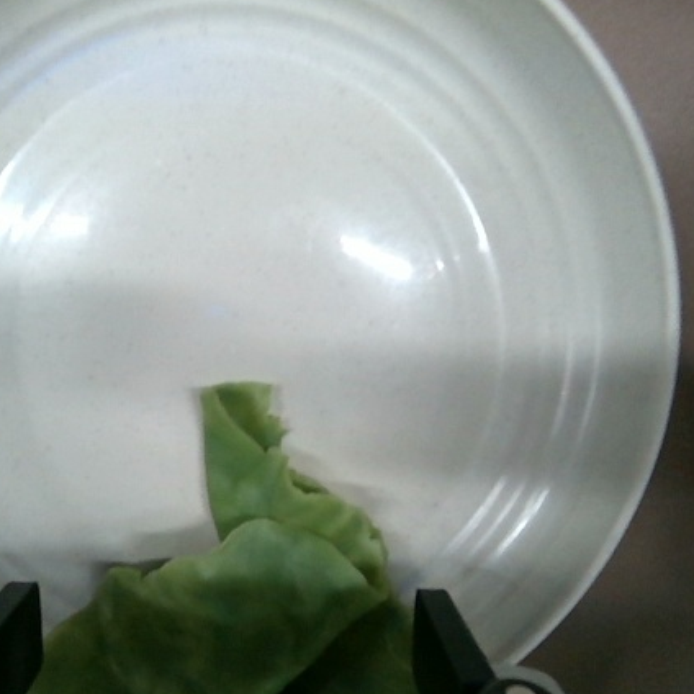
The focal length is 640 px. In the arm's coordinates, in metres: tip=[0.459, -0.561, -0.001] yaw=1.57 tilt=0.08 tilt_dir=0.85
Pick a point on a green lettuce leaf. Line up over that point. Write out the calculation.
Green lettuce leaf: pixel (229, 648)
Where the gripper would land: (228, 618)
Gap right in the picture: about 0.000 m
Gap up in the picture: about 0.004 m
Picture right, in the arm's axes = (cos(yaw), sin(yaw)) = (cos(1.57), sin(1.57)) = (0.001, 1.000)
Picture up, in the arm's axes = (-sin(yaw), cos(yaw)) = (-1.000, 0.001)
Move = gap right * picture right + gap up * picture up = 0.000 * (0.001, 1.000) + 0.004 * (-1.000, 0.001) = (-0.004, 0.000) m
Goal = tip + move = (0.459, -0.561) + (-0.004, 0.000) = (0.455, -0.561) m
Length of the move = sqrt((-0.004)^2 + 0.000^2) = 0.004 m
Lined up to begin with (within 0.02 m)? 0.004 < 0.02, so yes
